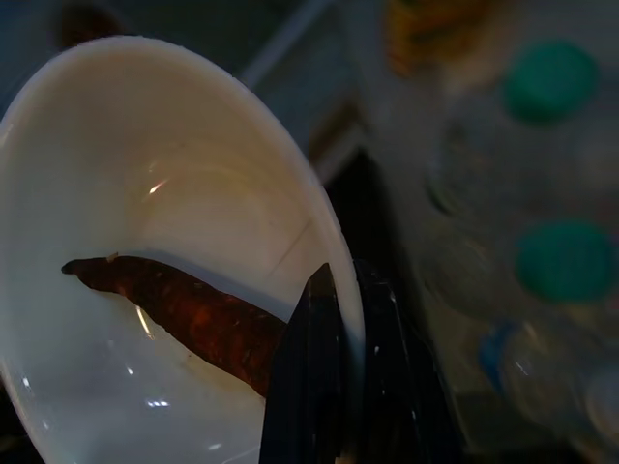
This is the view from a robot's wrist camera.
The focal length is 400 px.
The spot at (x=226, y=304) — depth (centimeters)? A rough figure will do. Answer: Somewhere near 12 cm.
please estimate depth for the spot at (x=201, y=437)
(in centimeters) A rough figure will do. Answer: The depth is 15 cm.
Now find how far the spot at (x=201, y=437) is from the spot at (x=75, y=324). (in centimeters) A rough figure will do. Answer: Around 7 cm.
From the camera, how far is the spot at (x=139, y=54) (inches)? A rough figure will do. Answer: The camera is 3 in from the spot at (x=139, y=54).
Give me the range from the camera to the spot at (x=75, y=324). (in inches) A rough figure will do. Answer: That's 6 in.
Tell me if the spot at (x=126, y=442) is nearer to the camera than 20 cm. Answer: Yes
